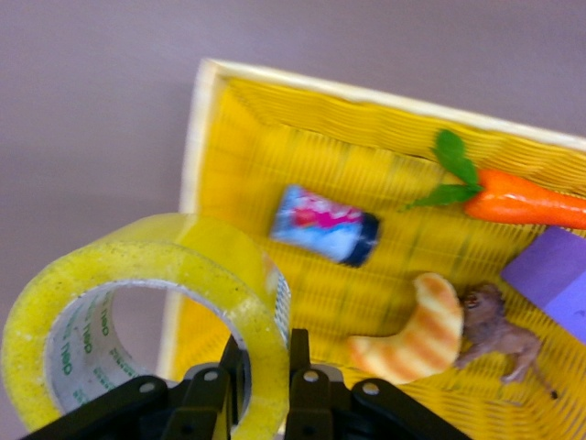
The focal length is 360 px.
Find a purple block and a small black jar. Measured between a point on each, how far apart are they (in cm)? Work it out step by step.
Purple block: pixel (550, 275), depth ≈ 27.7 cm
Small black jar: pixel (327, 225), depth ≈ 26.8 cm
Offset in the image plane ≈ 18.2 cm
Depth offset = 27.7 - 26.8 = 0.9 cm
Straight-line distance = sqrt(offset in the image plane^2 + depth offset^2) = sqrt(18.2^2 + 0.9^2) = 18.2 cm
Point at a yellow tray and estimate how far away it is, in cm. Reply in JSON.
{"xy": [276, 137], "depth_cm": 29.8}
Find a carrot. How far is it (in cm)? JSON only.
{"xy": [521, 196], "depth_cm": 27.4}
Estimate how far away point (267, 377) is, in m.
0.130
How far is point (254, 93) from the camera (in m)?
0.246
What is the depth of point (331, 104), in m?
0.238
